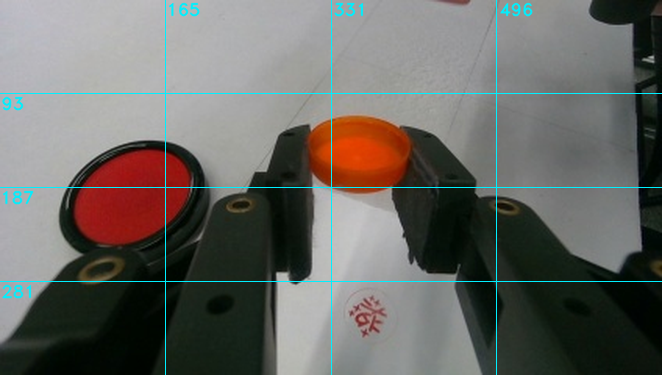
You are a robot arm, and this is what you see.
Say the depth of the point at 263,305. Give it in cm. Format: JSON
{"answer_cm": 4.9}
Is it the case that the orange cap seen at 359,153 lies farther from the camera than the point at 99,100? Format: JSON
{"answer": false}
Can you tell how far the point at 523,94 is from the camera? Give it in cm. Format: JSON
{"answer_cm": 23.4}
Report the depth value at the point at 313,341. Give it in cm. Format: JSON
{"answer_cm": 14.5}
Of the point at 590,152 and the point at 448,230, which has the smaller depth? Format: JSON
{"answer": "point at 448,230"}
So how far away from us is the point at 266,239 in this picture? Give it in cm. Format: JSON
{"answer_cm": 6.2}
